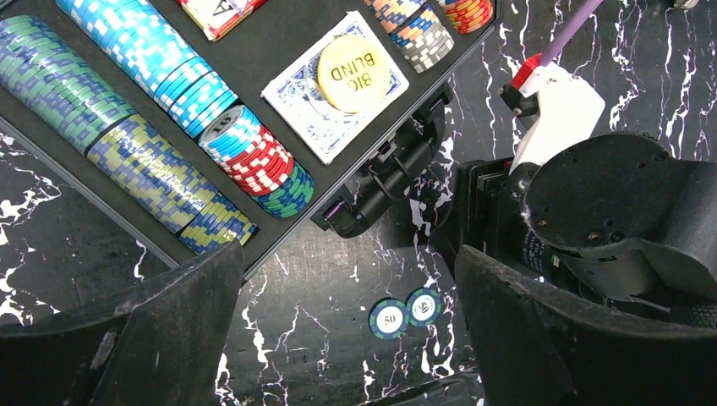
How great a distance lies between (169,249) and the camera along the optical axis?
0.766ft

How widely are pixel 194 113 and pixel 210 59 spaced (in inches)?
1.58

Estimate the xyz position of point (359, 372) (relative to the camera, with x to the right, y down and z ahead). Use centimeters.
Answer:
(0.8, 16.0, 35.1)

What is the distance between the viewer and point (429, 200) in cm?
35.9

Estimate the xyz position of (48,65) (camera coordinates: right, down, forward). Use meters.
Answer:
(-0.160, -0.075, 0.191)

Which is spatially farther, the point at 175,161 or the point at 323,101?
the point at 323,101

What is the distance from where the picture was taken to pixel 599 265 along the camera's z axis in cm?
14.7

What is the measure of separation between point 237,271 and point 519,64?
0.369 meters

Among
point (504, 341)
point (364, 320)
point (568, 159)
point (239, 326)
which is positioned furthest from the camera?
point (364, 320)

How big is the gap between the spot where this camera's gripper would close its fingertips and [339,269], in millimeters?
187

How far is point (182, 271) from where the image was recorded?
107 mm

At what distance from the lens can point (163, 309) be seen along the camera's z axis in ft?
0.287

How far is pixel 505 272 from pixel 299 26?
0.706 ft

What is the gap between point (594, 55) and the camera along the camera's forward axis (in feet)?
1.369

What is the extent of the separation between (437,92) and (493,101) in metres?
0.114

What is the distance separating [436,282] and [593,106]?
209mm

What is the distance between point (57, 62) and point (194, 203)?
4.01 inches

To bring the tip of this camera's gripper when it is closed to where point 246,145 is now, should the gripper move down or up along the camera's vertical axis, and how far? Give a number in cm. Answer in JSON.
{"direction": "up", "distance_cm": 5.6}

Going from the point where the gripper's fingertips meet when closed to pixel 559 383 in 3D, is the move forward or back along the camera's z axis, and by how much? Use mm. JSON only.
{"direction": "back", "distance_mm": 75}

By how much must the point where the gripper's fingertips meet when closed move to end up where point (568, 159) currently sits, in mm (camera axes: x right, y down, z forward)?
(99, -39, 12)

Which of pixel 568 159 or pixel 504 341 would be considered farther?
pixel 568 159

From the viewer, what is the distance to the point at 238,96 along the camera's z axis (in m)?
0.239

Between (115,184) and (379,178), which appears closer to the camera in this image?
(115,184)

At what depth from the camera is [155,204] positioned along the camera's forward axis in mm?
217

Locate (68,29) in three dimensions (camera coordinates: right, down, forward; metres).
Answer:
(-0.160, -0.100, 0.204)

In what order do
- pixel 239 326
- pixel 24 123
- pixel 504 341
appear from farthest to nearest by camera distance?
pixel 239 326 → pixel 24 123 → pixel 504 341

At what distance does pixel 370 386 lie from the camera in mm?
356
